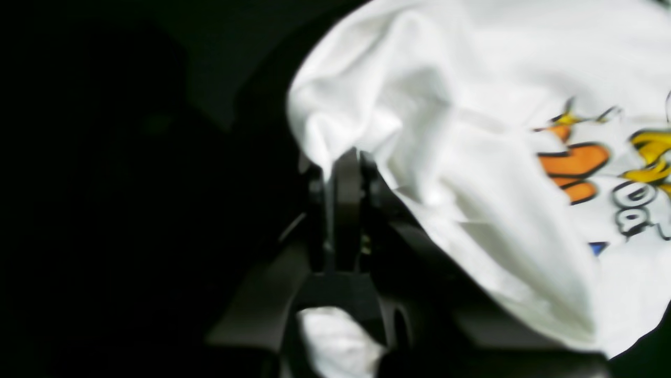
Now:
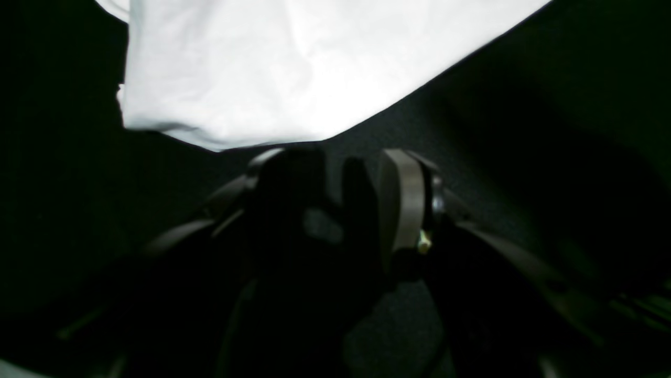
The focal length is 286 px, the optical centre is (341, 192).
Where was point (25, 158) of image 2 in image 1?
out of view
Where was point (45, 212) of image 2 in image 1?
out of view
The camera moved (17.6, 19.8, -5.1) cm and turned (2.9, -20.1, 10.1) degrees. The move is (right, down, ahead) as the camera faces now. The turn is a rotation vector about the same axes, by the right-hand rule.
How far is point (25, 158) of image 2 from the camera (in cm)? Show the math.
Match in image 1: out of view, so can't triangulate
Depth ≈ 22.7 cm
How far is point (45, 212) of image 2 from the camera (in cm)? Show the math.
Match in image 1: out of view, so can't triangulate
Depth ≈ 22.3 cm
